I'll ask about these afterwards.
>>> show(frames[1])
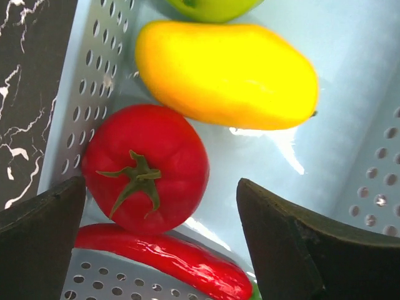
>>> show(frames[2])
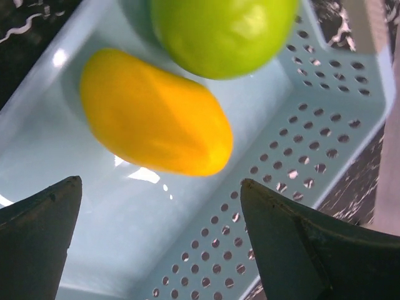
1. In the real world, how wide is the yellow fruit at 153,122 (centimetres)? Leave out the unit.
5.8
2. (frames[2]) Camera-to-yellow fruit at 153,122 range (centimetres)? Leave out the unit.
14.7
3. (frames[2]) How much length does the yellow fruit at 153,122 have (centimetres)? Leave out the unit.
10.1
